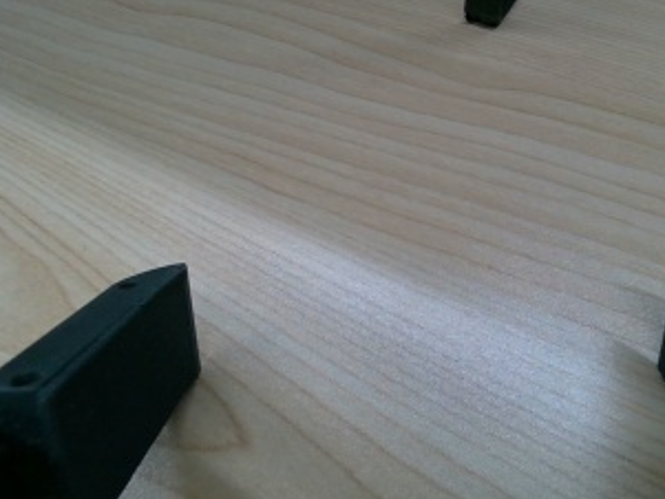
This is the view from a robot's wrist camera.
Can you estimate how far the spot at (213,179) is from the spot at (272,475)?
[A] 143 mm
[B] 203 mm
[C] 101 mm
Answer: C
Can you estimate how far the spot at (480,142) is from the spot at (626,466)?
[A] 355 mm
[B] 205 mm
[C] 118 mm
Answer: C
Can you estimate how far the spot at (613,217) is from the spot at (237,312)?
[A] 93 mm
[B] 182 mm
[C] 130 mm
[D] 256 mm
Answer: C
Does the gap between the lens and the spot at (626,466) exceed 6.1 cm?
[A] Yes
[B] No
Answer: A
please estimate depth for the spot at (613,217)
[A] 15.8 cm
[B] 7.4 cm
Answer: A
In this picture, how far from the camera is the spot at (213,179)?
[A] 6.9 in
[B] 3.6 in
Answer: A
